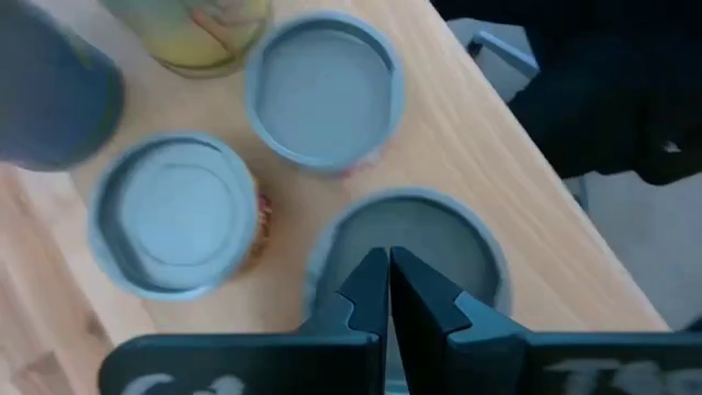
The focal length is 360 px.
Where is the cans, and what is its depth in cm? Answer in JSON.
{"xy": [324, 93], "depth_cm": 14.7}
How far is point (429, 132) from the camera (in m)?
0.17
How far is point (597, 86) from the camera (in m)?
0.48
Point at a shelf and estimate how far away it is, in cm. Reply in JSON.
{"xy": [472, 154], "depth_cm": 16.7}
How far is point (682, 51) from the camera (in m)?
0.44
